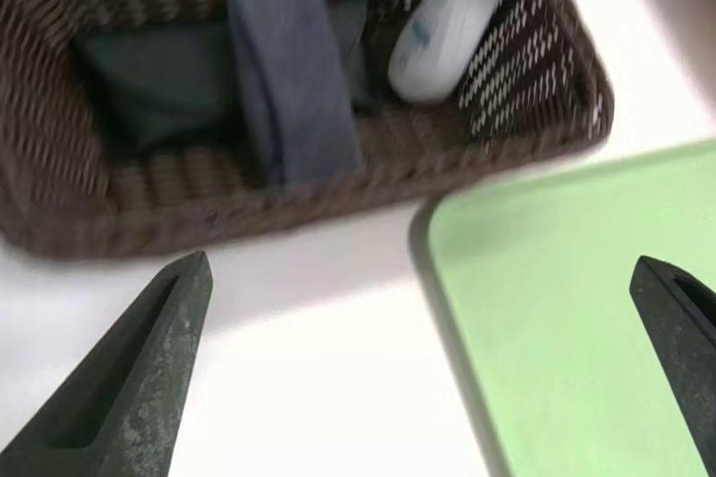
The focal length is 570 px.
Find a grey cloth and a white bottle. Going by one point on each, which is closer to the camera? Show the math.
Grey cloth: pixel (286, 54), depth ≈ 29.4 cm
White bottle: pixel (439, 36), depth ≈ 34.2 cm
Depths: 29.4 < 34.2
Closer: grey cloth
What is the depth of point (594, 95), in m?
0.289
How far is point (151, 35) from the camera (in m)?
0.339
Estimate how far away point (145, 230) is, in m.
0.242
